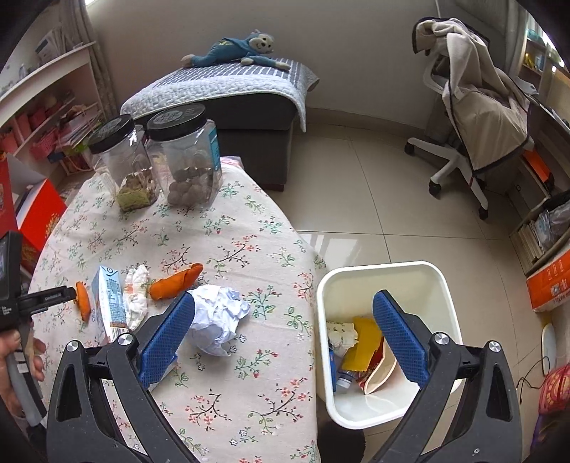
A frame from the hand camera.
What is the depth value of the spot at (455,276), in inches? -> 22.9 inches.
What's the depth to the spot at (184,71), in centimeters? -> 58.8 centimeters.
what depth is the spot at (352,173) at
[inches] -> 33.4 inches.
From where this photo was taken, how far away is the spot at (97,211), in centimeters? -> 34.5 centimeters.
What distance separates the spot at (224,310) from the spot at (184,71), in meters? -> 0.829 meters.
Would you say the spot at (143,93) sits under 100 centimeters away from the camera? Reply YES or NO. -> YES.
